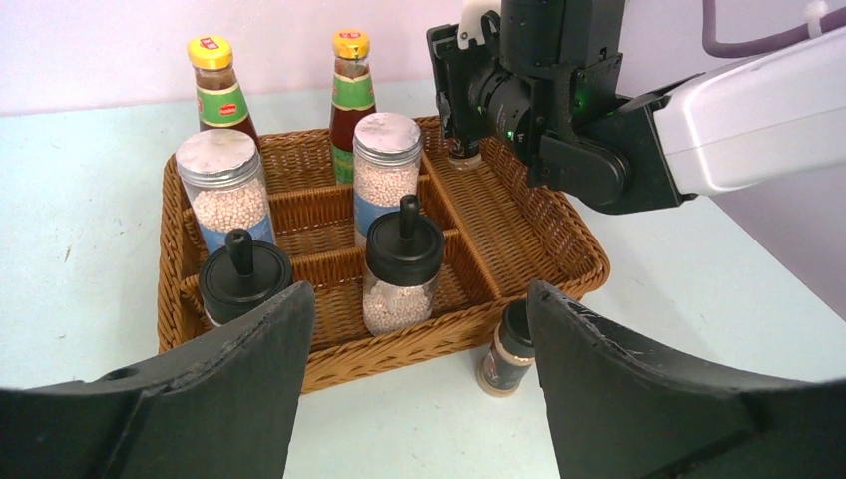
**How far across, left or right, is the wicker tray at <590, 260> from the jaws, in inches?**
Right 6.5in

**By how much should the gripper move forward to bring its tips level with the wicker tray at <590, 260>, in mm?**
About 173mm

